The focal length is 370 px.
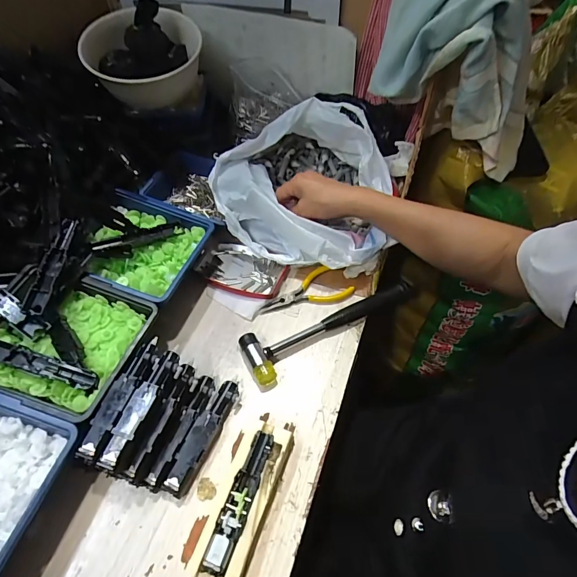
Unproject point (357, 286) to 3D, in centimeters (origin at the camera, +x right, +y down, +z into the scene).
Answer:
(9.4, -0.3, 51.0)

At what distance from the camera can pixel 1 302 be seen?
1.322 feet

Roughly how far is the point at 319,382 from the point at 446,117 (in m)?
0.392

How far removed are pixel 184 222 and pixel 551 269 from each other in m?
0.423

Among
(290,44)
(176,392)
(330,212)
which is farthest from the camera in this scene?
(290,44)

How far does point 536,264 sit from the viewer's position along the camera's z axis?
0.311 meters

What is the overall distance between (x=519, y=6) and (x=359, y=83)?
0.237 metres

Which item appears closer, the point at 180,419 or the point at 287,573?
the point at 287,573

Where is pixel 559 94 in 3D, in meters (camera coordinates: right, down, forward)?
(0.428, -0.306, 0.586)

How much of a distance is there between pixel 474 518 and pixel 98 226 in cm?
49.4

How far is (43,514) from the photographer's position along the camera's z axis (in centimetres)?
34.8

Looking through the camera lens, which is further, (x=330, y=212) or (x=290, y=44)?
(x=290, y=44)

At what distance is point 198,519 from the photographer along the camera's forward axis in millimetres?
351

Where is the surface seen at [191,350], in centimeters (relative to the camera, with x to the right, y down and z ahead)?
(-12.1, 7.8, 46.4)

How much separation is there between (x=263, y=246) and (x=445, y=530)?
37.7 centimetres

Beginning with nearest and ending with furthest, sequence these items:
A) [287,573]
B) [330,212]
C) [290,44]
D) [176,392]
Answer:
[287,573]
[176,392]
[330,212]
[290,44]

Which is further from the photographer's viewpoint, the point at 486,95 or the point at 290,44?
the point at 290,44

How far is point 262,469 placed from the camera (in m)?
0.358

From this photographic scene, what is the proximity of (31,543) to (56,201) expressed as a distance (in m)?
0.352

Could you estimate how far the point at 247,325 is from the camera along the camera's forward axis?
480 millimetres

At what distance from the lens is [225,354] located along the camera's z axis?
45.4 cm

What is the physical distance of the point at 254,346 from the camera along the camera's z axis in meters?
0.434

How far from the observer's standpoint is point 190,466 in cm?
36.2
